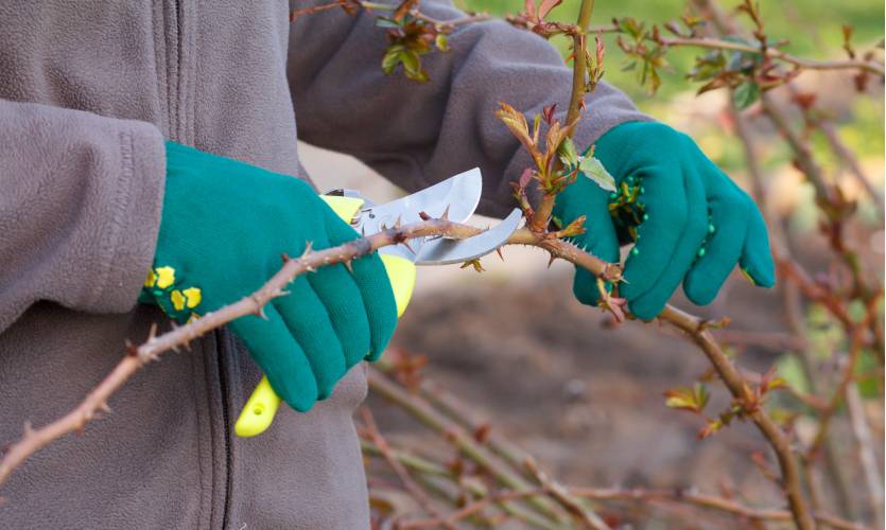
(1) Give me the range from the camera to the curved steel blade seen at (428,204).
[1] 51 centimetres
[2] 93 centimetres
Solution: 2
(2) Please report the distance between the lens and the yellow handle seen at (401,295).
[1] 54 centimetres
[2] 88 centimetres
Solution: 2
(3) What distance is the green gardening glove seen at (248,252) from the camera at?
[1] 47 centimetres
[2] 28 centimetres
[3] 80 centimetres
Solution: 3
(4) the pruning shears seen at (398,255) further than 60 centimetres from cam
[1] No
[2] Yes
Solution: 2
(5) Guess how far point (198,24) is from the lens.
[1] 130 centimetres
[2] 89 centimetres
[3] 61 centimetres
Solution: 2
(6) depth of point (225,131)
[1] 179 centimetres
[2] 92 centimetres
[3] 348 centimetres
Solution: 2
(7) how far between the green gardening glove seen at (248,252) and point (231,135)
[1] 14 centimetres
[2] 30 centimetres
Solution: 1
